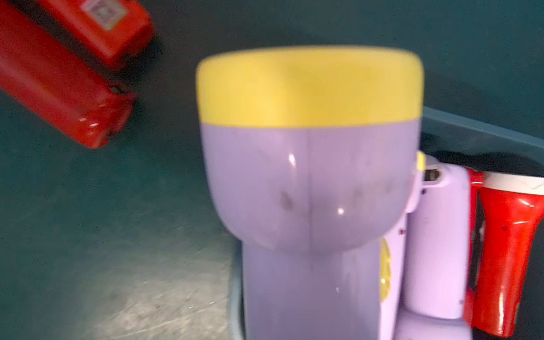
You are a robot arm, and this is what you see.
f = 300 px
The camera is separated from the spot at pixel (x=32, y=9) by 19.4 cm.
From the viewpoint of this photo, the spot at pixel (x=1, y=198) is 19.8 cm away.
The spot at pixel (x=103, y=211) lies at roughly 20.7 cm from the camera.
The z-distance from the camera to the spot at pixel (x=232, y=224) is 6.6 cm.
